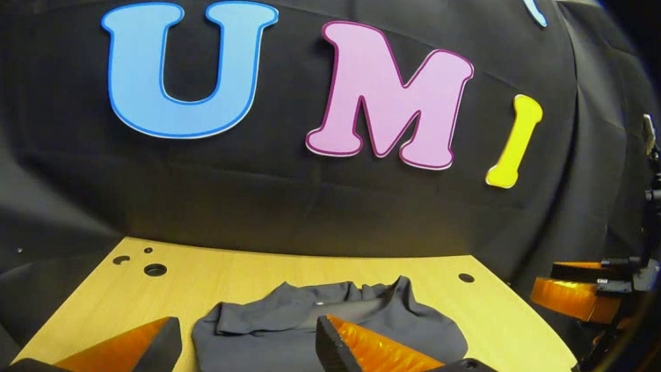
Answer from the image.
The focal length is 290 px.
the dark grey garment @ [285, 344] depth from viewpoint = 37.2 centimeters.
point [319, 310] depth from viewpoint = 51.8 centimeters.
point [370, 29] depth from viewpoint = 48.4 centimeters.
point [345, 142] depth from viewpoint = 56.5 centimeters.
point [475, 203] depth from viewpoint = 73.0 centimeters.
